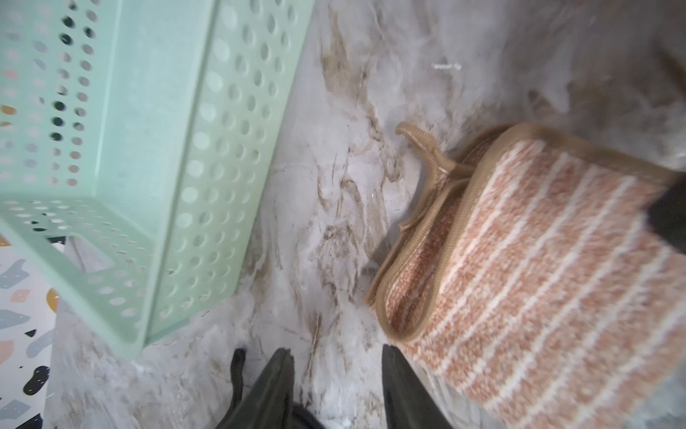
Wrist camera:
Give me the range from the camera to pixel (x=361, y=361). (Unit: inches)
6.7
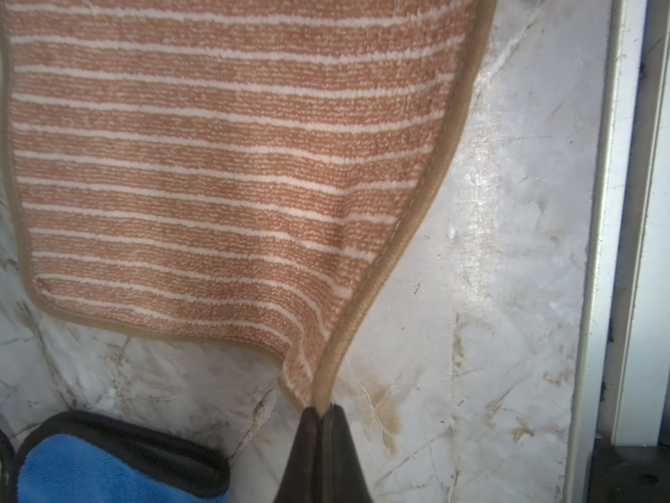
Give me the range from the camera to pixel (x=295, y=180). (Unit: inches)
5.5
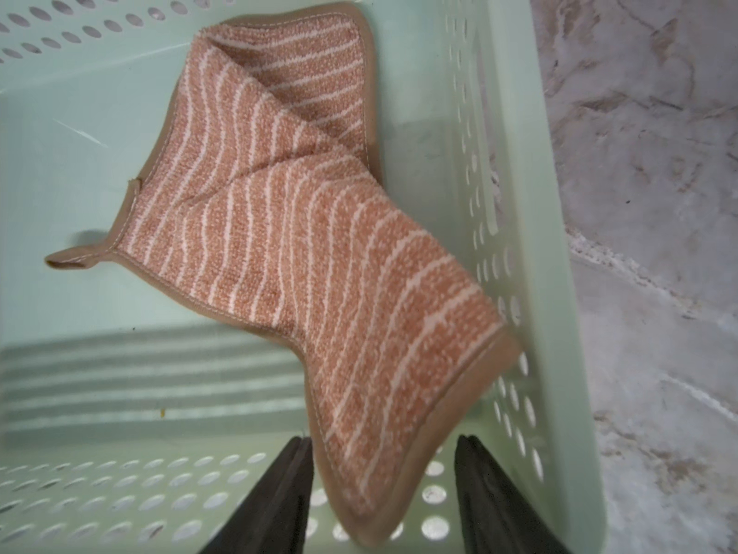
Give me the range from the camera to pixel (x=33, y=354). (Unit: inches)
8.3
